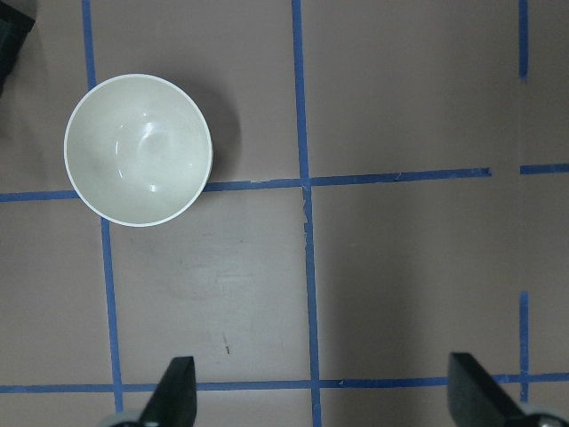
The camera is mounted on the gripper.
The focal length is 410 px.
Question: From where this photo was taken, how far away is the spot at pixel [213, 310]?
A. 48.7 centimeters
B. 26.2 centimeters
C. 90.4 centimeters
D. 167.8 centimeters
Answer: A.

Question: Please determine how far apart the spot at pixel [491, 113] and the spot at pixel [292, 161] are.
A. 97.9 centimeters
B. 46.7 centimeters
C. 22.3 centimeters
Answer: C.

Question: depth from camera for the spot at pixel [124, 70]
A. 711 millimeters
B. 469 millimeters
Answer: B.

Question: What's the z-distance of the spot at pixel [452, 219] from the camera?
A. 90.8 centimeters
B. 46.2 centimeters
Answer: B.

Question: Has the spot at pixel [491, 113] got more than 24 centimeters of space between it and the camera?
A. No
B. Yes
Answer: B.

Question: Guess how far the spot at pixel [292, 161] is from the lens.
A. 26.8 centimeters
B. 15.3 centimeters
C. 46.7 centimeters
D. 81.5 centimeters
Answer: C.

